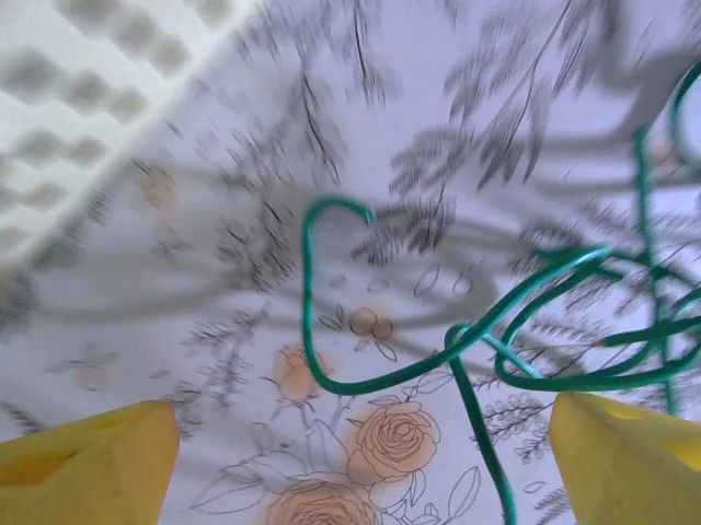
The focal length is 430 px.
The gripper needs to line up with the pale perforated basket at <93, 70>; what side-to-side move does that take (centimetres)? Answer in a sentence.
The off-center distance of the pale perforated basket at <93, 70> from the gripper centerline is 7.1 centimetres to the left.

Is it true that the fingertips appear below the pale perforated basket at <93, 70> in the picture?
Yes.

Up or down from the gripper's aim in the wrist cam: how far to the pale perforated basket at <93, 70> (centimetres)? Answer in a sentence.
In the gripper frame, the pale perforated basket at <93, 70>'s up/down displacement from the approach line is 6.9 centimetres up.

